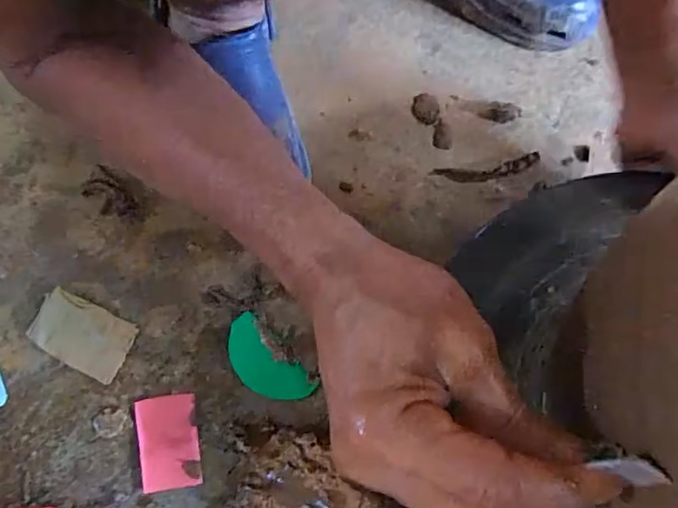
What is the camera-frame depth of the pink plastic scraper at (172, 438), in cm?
44.6
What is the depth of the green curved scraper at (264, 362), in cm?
45.7
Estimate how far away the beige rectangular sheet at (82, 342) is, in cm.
46.0
